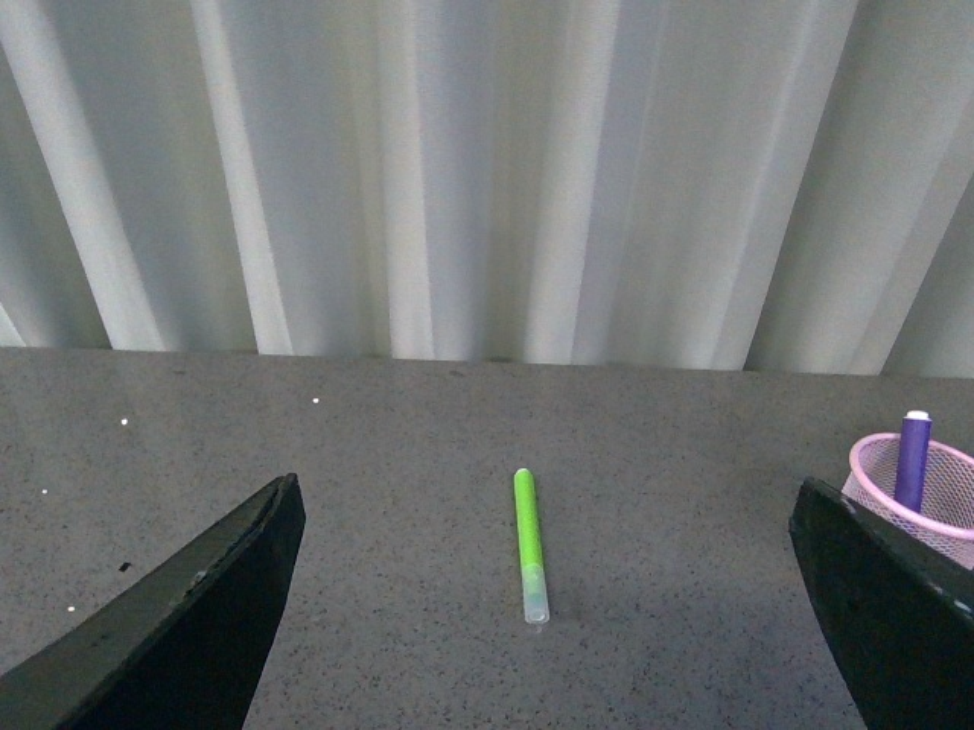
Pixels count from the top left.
How far is the purple pen @ [915, 440] from where the fingertips are? Answer in inches. Number only. 15.8
